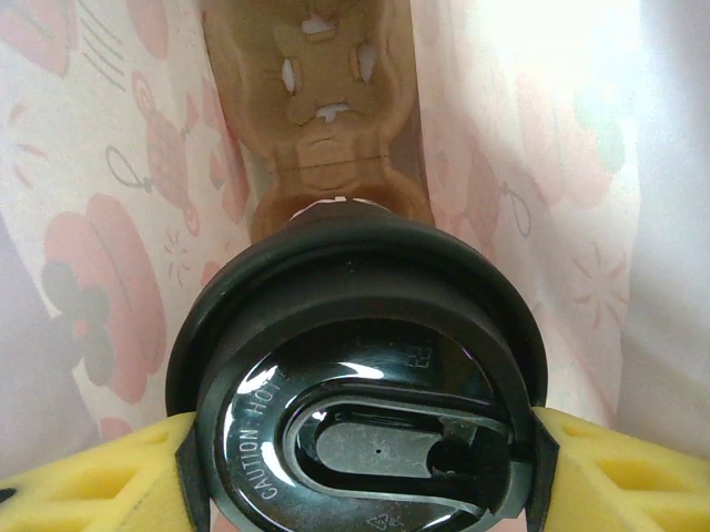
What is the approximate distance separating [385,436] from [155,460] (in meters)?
0.041

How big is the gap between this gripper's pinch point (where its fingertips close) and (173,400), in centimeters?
4.3

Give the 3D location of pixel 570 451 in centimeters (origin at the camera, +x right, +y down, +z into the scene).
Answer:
(3.6, 3.1, 7.2)

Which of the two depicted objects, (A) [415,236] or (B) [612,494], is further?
(A) [415,236]

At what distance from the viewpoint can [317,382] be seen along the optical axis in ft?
0.268

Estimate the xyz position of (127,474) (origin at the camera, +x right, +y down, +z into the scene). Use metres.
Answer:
(-0.037, 0.034, 0.069)

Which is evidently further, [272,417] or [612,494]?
[272,417]

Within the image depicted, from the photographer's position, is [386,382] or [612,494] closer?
[612,494]

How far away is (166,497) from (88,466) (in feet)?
0.046

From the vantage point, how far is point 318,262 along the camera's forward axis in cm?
8.7

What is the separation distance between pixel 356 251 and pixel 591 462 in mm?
54

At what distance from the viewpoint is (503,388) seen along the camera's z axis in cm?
8.3

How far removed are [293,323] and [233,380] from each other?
1.6cm

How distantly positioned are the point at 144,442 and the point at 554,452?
0.242ft

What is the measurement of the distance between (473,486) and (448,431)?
14 millimetres

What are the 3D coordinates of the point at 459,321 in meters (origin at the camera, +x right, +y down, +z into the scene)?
(0.019, 0.010, 0.079)

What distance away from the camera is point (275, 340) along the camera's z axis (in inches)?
3.04

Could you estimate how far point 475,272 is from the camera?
90mm

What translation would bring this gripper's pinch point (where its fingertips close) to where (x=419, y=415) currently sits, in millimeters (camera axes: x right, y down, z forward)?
(10, -7, -8)

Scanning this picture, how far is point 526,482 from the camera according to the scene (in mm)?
87

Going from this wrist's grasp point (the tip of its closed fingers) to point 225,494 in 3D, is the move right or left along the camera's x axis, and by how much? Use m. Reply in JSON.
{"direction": "left", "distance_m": 0.028}

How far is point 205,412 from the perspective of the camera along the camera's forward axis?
0.080m

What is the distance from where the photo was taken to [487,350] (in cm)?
8.1

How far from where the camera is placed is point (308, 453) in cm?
8.6
